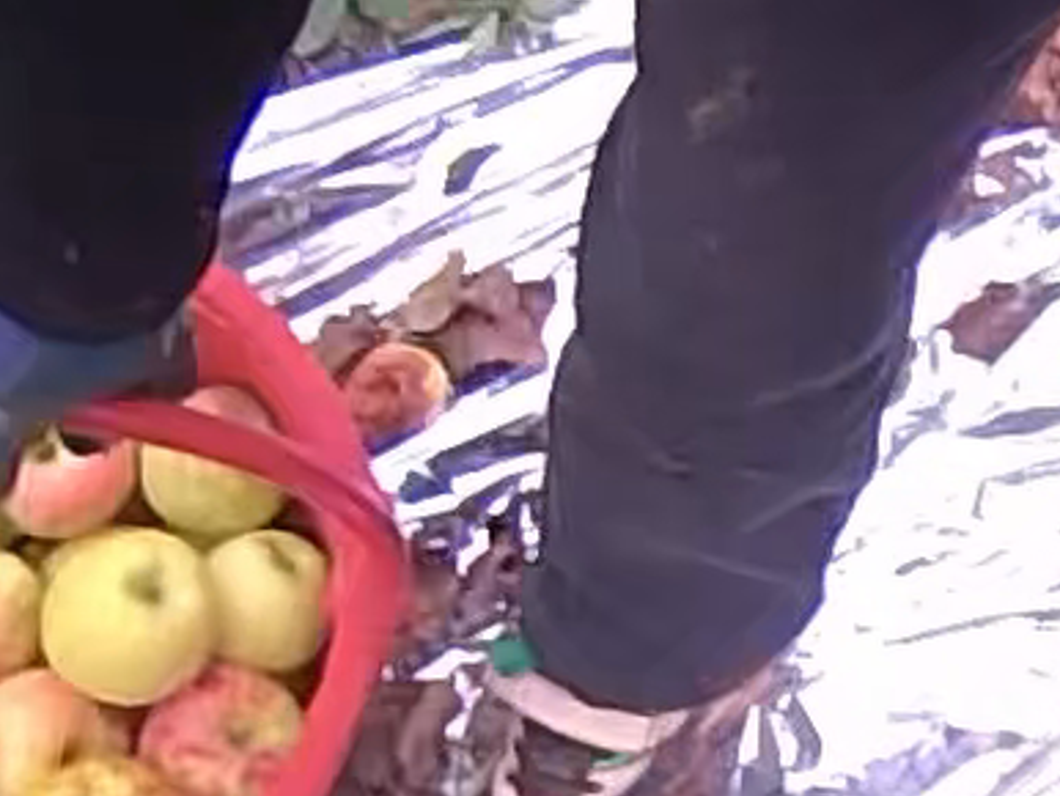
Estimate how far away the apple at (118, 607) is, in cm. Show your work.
Edge pixels: (128, 526), (128, 708)
Physical size ≈ 8.7 cm
Size in pixels = 708 − 526 = 182 px
Focal length ≈ 1880 px
Distance from the camera = focal length × physical size ÷ size in pixels = 1880 × 8.7 ÷ 182 = 89.9 cm
